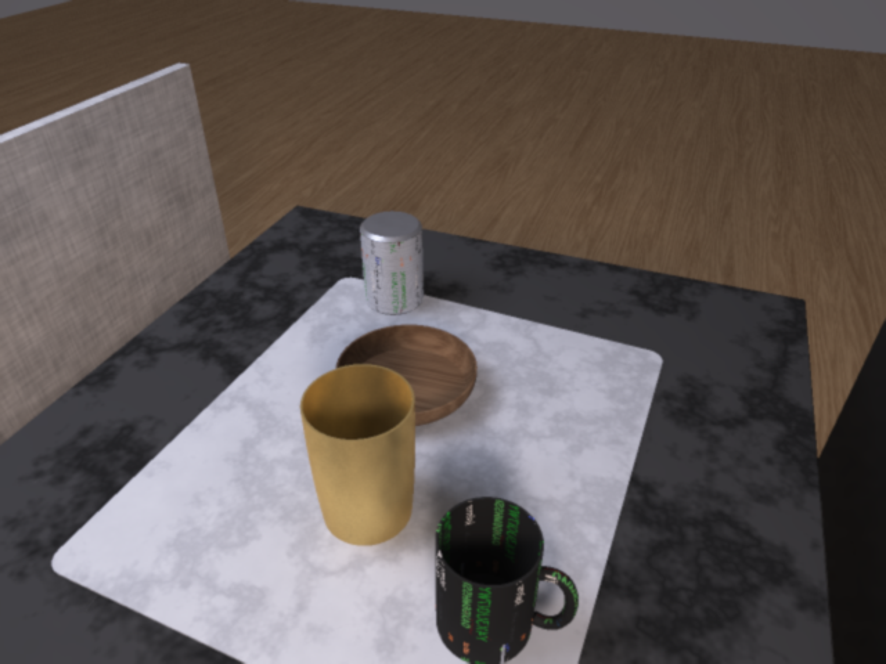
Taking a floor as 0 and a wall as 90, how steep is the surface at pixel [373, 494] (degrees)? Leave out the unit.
88
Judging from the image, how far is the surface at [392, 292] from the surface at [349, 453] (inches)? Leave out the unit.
13.8
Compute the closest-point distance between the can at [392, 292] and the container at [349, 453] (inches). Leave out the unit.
9.9
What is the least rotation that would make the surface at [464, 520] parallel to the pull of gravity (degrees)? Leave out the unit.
0
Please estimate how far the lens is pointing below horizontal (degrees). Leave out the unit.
37
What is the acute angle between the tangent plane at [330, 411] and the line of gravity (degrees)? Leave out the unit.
1
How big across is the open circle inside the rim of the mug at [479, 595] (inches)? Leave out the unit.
2.8
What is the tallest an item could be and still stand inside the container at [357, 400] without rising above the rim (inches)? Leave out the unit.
4.8
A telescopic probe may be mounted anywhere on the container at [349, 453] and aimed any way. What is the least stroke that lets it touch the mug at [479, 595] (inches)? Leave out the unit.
2.5
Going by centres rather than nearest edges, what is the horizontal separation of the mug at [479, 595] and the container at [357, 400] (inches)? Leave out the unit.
5.7
